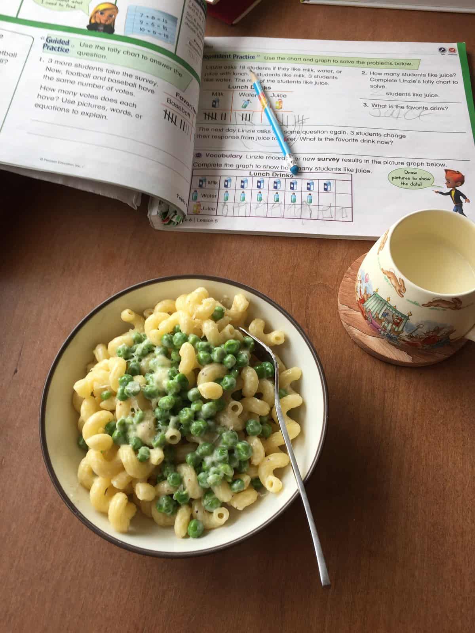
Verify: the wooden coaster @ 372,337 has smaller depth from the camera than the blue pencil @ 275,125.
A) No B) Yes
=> B
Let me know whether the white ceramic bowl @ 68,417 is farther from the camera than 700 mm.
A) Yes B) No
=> B
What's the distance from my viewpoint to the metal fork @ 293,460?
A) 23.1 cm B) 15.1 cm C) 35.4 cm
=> C
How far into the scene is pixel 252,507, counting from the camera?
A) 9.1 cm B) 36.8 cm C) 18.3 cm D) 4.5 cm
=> B
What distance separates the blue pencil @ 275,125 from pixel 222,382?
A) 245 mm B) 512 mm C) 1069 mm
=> A
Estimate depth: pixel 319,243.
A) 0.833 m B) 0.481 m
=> B
